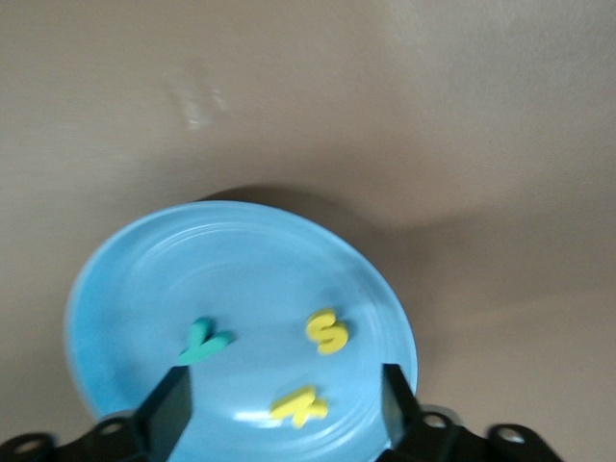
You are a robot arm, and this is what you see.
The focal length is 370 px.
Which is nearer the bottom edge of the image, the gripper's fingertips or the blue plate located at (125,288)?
the gripper's fingertips
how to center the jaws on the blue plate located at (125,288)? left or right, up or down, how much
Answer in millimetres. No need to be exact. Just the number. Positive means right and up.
[-96, +28]
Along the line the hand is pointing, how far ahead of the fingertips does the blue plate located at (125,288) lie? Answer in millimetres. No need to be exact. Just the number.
50
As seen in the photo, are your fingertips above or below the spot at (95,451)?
above
